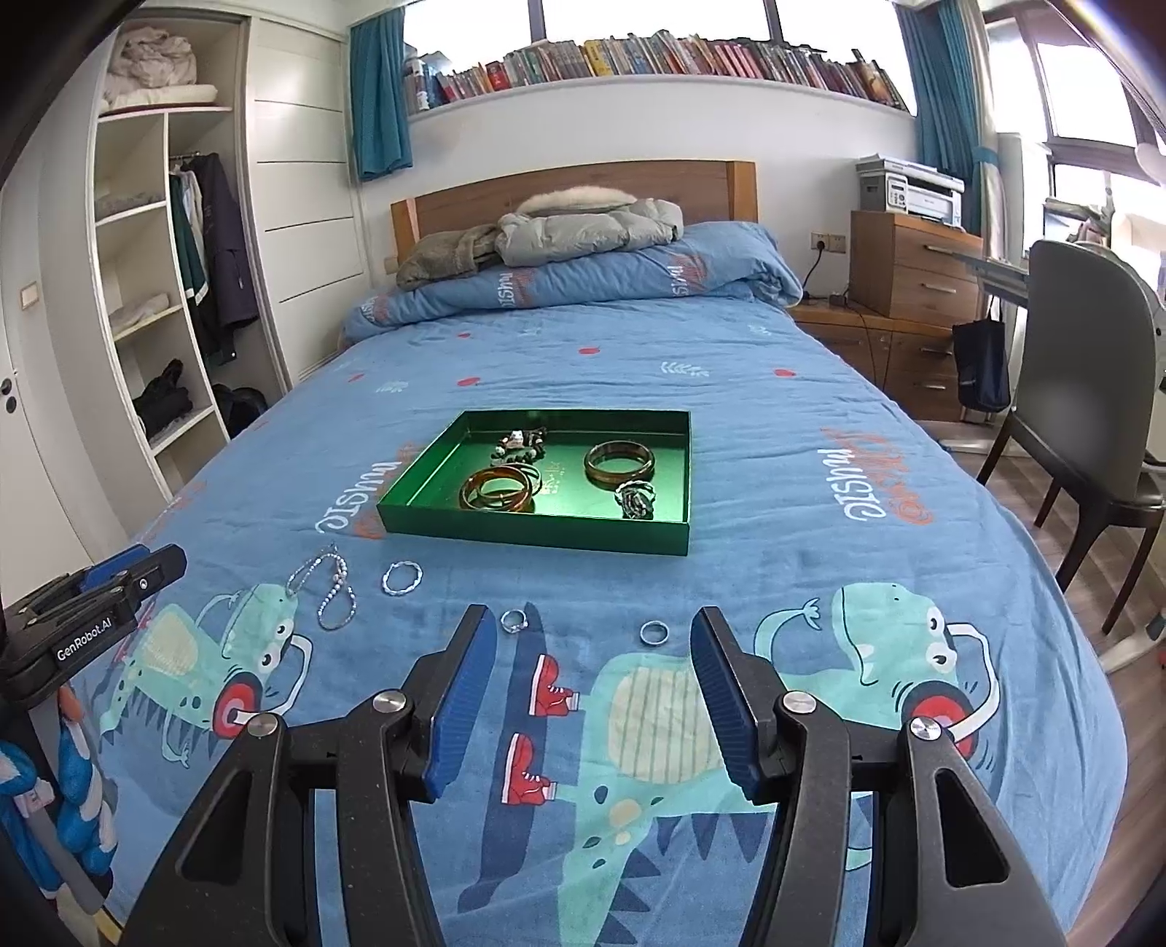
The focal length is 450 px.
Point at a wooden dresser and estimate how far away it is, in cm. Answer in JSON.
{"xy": [909, 291], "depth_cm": 127.5}
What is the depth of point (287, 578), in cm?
38.5
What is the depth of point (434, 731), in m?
0.065
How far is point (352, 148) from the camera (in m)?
1.411
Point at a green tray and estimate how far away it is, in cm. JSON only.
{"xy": [576, 432], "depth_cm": 56.6}
